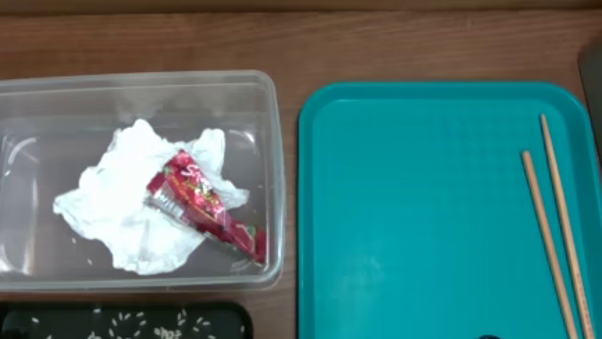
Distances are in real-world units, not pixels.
distance pixel <367, 17> and pixel <299, 50>

It's about 9.1 cm.

Give me the depth of pixel <232, 34>.

53.0 cm or so.

Tell me the distance from the viewpoint to pixel <427, 164>.

49.8 cm.

